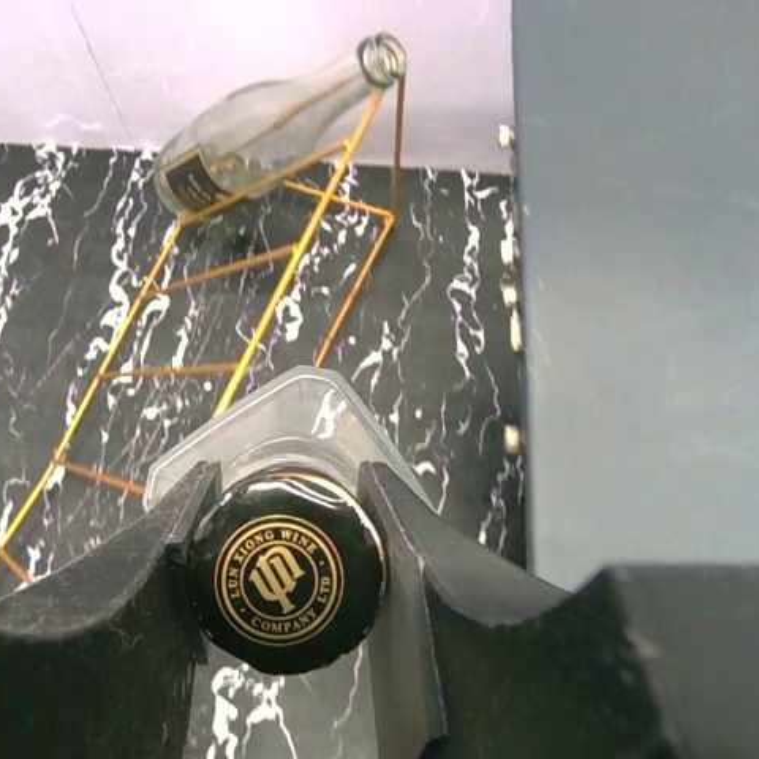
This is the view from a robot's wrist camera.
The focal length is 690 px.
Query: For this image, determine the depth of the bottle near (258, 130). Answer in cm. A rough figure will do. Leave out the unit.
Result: 53
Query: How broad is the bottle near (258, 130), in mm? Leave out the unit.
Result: 65
